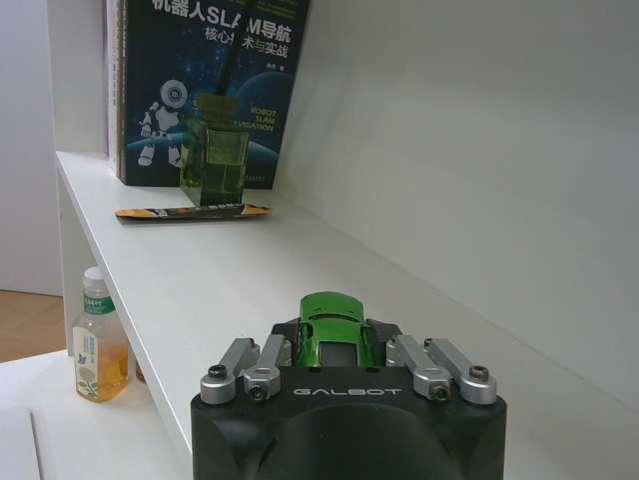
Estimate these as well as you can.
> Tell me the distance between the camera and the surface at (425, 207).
34.3 cm
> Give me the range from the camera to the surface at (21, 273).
193.7 cm
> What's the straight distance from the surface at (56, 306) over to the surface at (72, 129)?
174.5 cm
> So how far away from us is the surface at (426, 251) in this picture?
34.7 cm
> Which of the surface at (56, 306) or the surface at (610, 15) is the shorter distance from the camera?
the surface at (610, 15)
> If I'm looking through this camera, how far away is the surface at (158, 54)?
40.6 cm
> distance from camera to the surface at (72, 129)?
52.9 cm
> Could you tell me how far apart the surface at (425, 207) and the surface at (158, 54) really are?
31.7 cm
